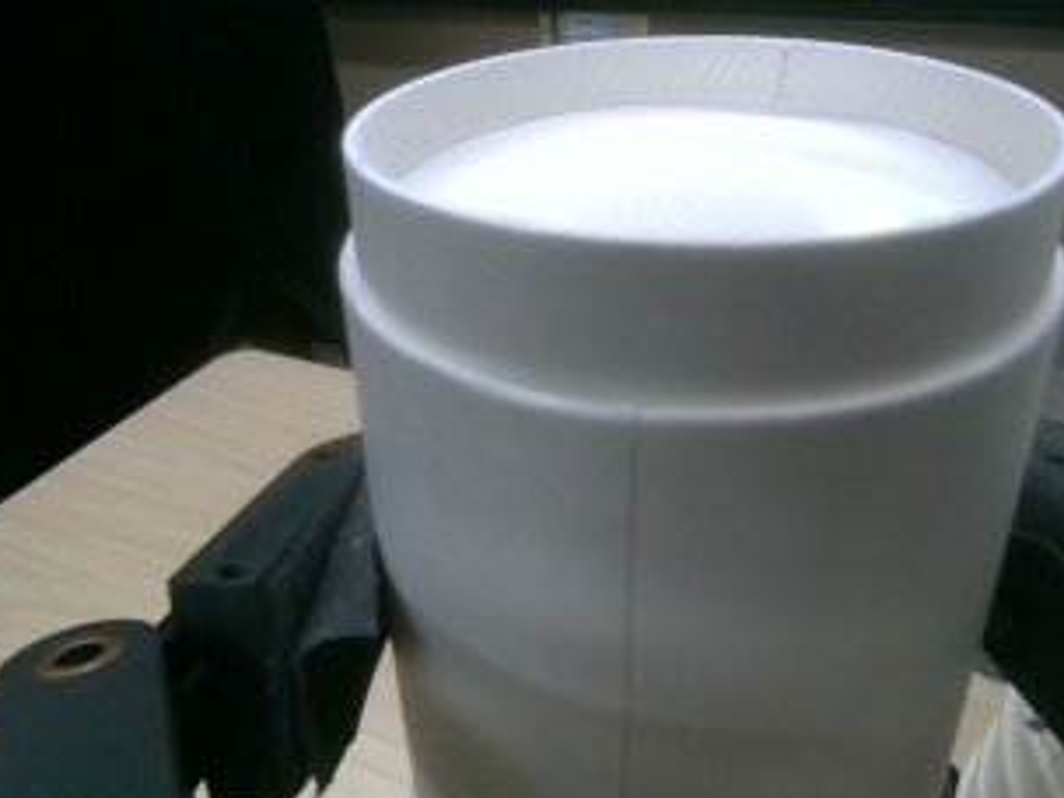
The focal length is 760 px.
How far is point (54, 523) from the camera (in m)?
0.437
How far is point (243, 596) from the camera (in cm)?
6.3
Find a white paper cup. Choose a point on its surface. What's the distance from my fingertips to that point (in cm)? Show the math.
Where the fingertips would meet: pixel (664, 464), depth ≈ 11.2 cm
White paper cup: pixel (705, 348), depth ≈ 4.7 cm
Forward = object depth − fingertip depth = 4.7 − 11.2 = -6.5 cm
Right of the fingertips ≈ -0.3 cm
Down from the fingertips ≈ -1.1 cm
Total distance = √(forward² + right² + down²) = √((-6.5)² + (-0.3)² + (-1.1)²) = 6.6 cm
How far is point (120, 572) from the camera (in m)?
0.405
